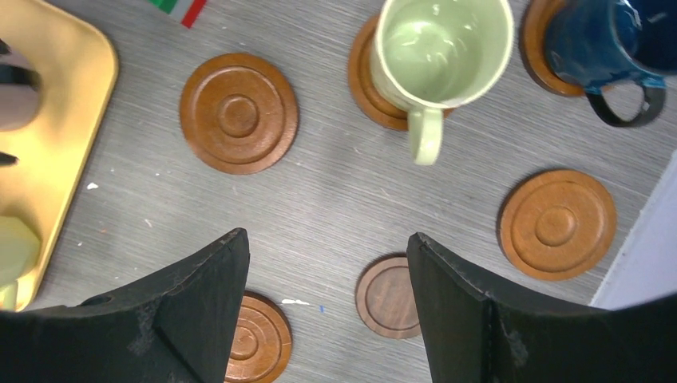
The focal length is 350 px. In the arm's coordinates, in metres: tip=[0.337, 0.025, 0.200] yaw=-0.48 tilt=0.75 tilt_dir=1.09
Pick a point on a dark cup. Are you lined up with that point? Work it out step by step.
Dark cup: at (610, 36)
Spot straight below the gripper: (330, 190)
Offset right in the picture ≈ 0.185 m
Offset up in the picture ≈ 0.113 m
Picture right, in the arm's axes = (cos(yaw), sin(yaw)) = (cos(-0.48), sin(-0.48)) = (0.887, -0.462)
Picture up, in the arm's axes = (-sin(yaw), cos(yaw)) = (0.462, 0.887)
Move = offset right · picture right + offset up · picture up = 0.185 · (0.887, -0.462) + 0.113 · (0.462, 0.887) = (0.216, 0.015) m
New position = tip + move = (0.337, 0.025) + (0.216, 0.015) = (0.553, 0.040) m
Distance to move = √(0.216² + 0.015²) = 0.217 m
Lined up (within 0.02 m)? 0.217 ≥ 0.02, so no
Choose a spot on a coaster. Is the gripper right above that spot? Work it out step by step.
Coaster: at (238, 112)
Spot straight below the gripper: (330, 190)
Offset right in the picture ≈ -0.085 m
Offset up in the picture ≈ 0.075 m
Picture right, in the arm's axes = (cos(yaw), sin(yaw)) = (cos(-0.48), sin(-0.48)) = (0.887, -0.462)
Picture up, in the arm's axes = (-sin(yaw), cos(yaw)) = (0.462, 0.887)
Move = offset right · picture right + offset up · picture up = -0.085 · (0.887, -0.462) + 0.075 · (0.462, 0.887) = (-0.041, 0.106) m
New position = tip + move = (0.337, 0.025) + (-0.041, 0.106) = (0.296, 0.131) m
Distance to move = √((-0.041)² + 0.106²) = 0.114 m
Lined up (within 0.02 m)? 0.114 ≥ 0.02, so no
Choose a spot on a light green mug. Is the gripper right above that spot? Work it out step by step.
Light green mug: at (443, 39)
Spot straight below the gripper: (330, 190)
Offset right in the picture ≈ 0.098 m
Offset up in the picture ≈ 0.134 m
Picture right, in the arm's axes = (cos(yaw), sin(yaw)) = (cos(-0.48), sin(-0.48)) = (0.887, -0.462)
Picture up, in the arm's axes = (-sin(yaw), cos(yaw)) = (0.462, 0.887)
Move = offset right · picture right + offset up · picture up = 0.098 · (0.887, -0.462) + 0.134 · (0.462, 0.887) = (0.149, 0.074) m
New position = tip + move = (0.337, 0.025) + (0.149, 0.074) = (0.486, 0.099) m
Distance to move = √(0.149² + 0.074²) = 0.166 m
Lined up (within 0.02 m)? 0.166 ≥ 0.02, so no
